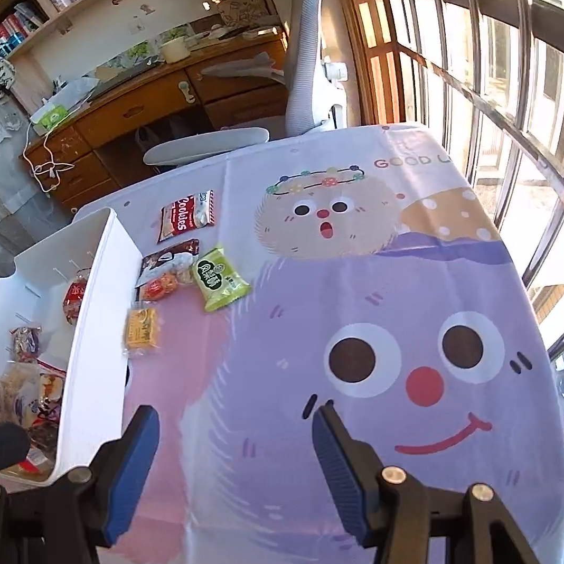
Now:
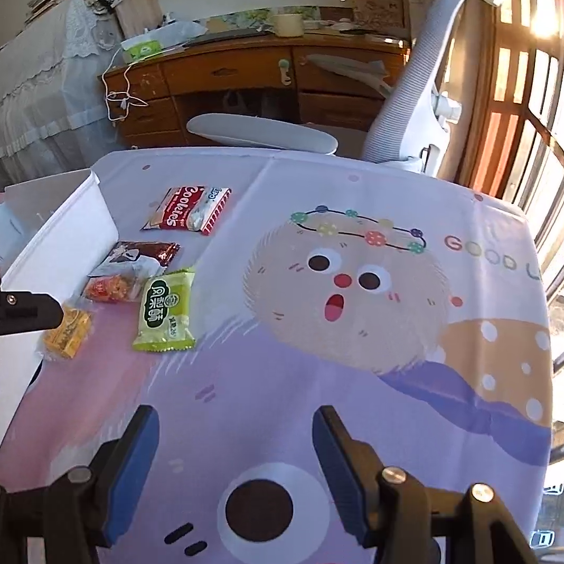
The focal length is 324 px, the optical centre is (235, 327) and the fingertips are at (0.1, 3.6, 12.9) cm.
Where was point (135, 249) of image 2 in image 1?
[167, 253]
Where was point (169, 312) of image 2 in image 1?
[222, 275]
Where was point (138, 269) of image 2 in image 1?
[178, 263]
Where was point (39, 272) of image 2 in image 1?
[104, 296]
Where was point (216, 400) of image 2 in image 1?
[286, 312]
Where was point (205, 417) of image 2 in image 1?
[285, 325]
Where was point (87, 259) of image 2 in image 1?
[131, 275]
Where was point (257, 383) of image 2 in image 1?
[306, 289]
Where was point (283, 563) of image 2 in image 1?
[385, 386]
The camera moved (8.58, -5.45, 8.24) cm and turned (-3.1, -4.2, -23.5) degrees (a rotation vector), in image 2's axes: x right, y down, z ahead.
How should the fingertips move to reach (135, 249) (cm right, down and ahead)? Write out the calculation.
Same point in image 1: (167, 253)
Lens distortion: small
With the camera's turn undone = (167, 253) rotated by (3.1, 4.2, 23.5) degrees = (229, 219)
Disparity in x = 229 − 135 = 94 px
Pixels from centre = 229 − 235 = -6 px
Depth = (focal length × move right − pixels from centre × move ahead) / disparity = (324 × 8.58 − (-6) × 8.24) / 94 = (2779.92 − (-49.44)) / 94 = 2829.36 / 94 = 30.1 cm
Right of the camera ≈ -9.8 cm
Down from the camera ≈ -7.6 cm
From the fingertips = (right, down, depth) − fingertips = (-9.8, -7.6, 30.1) − (0.1, 3.6, 12.9) = (-9.9, -11.2, 17.2) cm
Would closing now pinch that exact spot? no
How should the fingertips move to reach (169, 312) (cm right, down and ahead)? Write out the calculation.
Same point in image 1: (222, 275)
Lens distortion: small
With the camera's turn undone = (222, 275) rotated by (3.1, 4.2, 23.5) degrees = (271, 261)
Disparity in x = 271 − 169 = 102 px
Pixels from centre = 271 − 235 = 36 px
Depth = (focal length × move right − pixels from centre × move ahead) / disparity = (324 × 8.58 − 36 × 8.24) / 102 = (2779.92 − 296.64) / 102 = 2483.28 / 102 = 24.3 cm
Right of the camera = (x − centre x) × depth / focal length = (169 − 235) × 24.3 / 324 = -5.0 cm
Down from the camera = (y − centre y) × depth / focal length = (312 − 327) × 24.3 / 324 = -1.1 cm
From the fingertips = (right, down, depth) − fingertips = (-5.0, -1.1, 24.3) − (0.1, 3.6, 12.9) = (-5.1, -4.7, 11.4) cm
Would closing now pinch that exact spot? no
